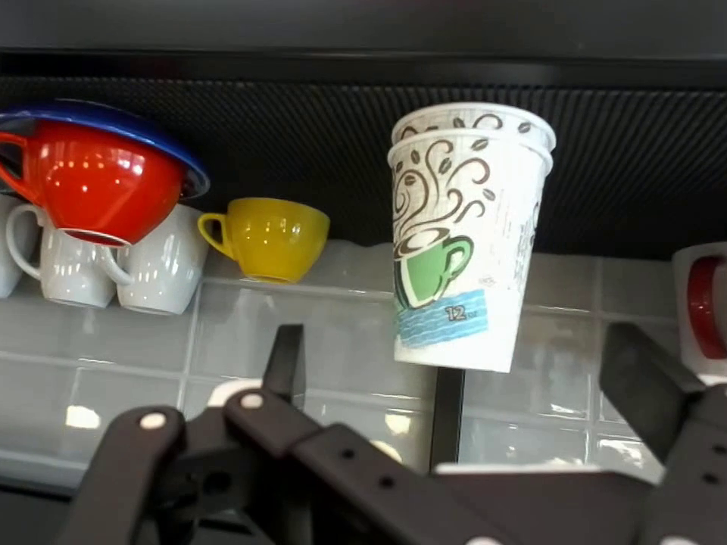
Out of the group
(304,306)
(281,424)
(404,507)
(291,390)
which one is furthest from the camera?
(304,306)

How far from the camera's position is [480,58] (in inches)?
9.18

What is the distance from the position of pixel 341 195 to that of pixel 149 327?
0.290 m

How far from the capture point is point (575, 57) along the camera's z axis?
0.739ft

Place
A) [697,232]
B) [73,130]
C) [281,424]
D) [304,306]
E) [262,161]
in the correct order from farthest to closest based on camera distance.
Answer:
[304,306] > [697,232] > [262,161] > [73,130] > [281,424]

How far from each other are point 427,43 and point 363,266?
1.123ft

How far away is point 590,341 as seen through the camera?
0.523 m

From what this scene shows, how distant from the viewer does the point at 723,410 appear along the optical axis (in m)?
0.111

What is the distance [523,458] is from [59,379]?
485 millimetres

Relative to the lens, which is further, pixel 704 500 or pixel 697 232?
pixel 697 232

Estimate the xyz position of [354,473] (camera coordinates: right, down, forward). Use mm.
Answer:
(-1, 31, 86)

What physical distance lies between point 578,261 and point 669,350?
0.112 m

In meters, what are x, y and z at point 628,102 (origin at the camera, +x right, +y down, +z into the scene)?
(0.118, -0.076, 0.251)

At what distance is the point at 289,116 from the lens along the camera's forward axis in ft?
0.997

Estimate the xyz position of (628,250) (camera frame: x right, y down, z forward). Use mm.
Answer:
(235, -19, 499)

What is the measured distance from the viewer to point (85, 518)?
0.082m

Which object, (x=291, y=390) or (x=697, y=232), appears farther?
(x=697, y=232)

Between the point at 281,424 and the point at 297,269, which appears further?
the point at 297,269

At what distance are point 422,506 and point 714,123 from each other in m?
0.261

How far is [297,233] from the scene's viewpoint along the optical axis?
474 millimetres

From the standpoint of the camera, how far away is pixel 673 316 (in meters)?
0.514

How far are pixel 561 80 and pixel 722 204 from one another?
7.67 inches

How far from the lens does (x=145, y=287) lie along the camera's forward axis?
0.511 meters
